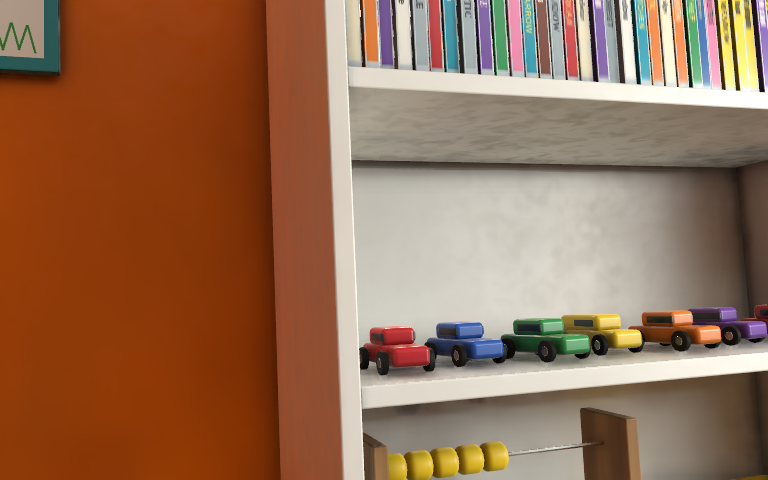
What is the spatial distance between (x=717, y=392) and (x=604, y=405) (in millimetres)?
191

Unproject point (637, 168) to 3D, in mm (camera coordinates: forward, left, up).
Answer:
(999, -363, 102)

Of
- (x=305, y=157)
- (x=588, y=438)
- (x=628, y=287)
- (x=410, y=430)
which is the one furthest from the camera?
(x=628, y=287)

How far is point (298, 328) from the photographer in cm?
69.4

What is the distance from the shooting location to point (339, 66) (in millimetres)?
566

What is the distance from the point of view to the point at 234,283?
84.2 centimetres

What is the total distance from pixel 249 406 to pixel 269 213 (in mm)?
234

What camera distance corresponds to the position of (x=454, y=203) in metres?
0.91

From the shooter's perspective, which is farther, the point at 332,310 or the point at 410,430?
the point at 410,430

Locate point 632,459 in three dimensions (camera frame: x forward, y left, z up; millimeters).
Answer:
(684, -244, -215)

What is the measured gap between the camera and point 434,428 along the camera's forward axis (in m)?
0.87

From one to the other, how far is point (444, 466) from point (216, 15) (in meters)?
0.60

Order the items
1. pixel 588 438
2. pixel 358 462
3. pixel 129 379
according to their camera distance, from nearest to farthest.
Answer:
pixel 358 462, pixel 588 438, pixel 129 379

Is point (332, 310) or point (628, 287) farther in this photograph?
point (628, 287)

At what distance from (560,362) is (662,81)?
0.29m

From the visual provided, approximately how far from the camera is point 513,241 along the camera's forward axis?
92.7 cm

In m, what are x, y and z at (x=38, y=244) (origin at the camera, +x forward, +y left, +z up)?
(0.780, 0.387, -0.005)

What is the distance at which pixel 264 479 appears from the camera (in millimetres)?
831

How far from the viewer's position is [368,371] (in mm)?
664

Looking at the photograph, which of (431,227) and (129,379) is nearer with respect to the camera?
(129,379)

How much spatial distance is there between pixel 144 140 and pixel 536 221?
511mm

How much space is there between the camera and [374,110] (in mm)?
645

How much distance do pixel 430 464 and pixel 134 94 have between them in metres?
0.54
